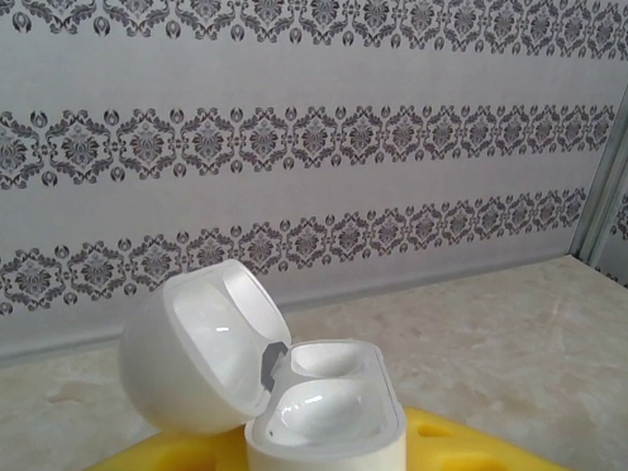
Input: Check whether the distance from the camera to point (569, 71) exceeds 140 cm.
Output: no
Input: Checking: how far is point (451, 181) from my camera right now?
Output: 67.4 cm
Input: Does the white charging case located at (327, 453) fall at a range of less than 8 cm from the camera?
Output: yes
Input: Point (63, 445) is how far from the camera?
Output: 41.6 cm
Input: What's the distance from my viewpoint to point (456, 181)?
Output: 67.8 cm
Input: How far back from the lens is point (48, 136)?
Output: 45.5 cm
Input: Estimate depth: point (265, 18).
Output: 48.6 cm
